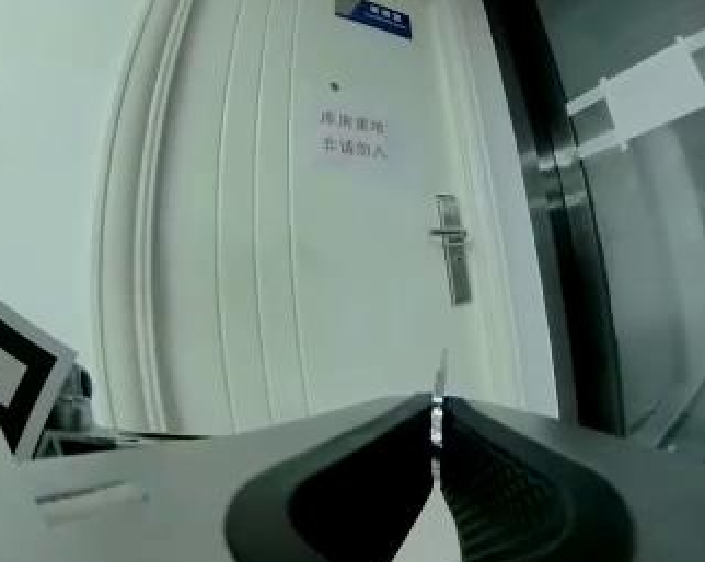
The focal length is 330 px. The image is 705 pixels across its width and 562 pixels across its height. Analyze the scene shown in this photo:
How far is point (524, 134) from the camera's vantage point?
1.017 meters

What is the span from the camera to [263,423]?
710mm

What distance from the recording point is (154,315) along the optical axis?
0.649m

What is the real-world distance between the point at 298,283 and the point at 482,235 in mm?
545

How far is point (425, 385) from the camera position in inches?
33.67

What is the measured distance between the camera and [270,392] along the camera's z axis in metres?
0.724

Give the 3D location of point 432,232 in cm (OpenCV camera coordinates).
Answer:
(22.2, -13.5, 91.1)

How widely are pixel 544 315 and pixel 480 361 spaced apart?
28.3 centimetres

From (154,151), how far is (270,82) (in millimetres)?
335

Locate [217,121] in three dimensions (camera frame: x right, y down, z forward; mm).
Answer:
(-328, -355, 730)

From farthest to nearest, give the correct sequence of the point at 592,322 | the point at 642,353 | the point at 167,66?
the point at 592,322 > the point at 642,353 > the point at 167,66

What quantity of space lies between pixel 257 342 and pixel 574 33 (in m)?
1.444

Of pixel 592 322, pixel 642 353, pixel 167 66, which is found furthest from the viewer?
pixel 592 322

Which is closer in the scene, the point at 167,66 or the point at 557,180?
the point at 167,66

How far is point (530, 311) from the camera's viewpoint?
0.950 metres

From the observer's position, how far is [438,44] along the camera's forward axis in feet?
3.259

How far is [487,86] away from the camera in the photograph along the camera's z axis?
3.334 feet

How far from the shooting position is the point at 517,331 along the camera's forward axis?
0.919 metres

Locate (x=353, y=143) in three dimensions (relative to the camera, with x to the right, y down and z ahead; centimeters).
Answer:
(-0.9, -36.5, 85.0)

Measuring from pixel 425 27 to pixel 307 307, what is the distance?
105.8cm

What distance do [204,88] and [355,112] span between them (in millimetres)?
392

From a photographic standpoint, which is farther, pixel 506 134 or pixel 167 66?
pixel 506 134

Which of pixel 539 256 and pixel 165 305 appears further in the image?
pixel 539 256
